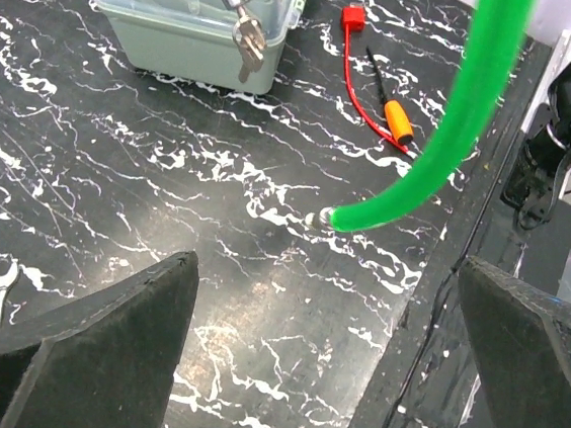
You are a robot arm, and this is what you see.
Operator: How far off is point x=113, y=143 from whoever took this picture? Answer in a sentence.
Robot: The distance from the camera to point x=113, y=143 comes out to 543 millimetres.
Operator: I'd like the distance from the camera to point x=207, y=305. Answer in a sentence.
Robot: Relative to the camera, point x=207, y=305 sits at a depth of 466 millimetres.
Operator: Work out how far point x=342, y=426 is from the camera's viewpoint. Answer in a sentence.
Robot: Point x=342, y=426 is at a depth of 421 millimetres.
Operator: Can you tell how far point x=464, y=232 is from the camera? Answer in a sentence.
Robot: In this image, the depth of point x=464, y=232 is roughly 527 millimetres.
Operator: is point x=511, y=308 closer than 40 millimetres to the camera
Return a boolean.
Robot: False
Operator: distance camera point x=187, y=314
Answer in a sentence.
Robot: The z-distance from the camera to point x=187, y=314 is 144 millimetres.
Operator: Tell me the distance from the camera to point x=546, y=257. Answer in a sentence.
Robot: The range from the camera to point x=546, y=257 is 514 millimetres.
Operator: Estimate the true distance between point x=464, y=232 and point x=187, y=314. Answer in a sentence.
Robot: The straight-line distance between point x=464, y=232 and point x=187, y=314 is 460 millimetres.
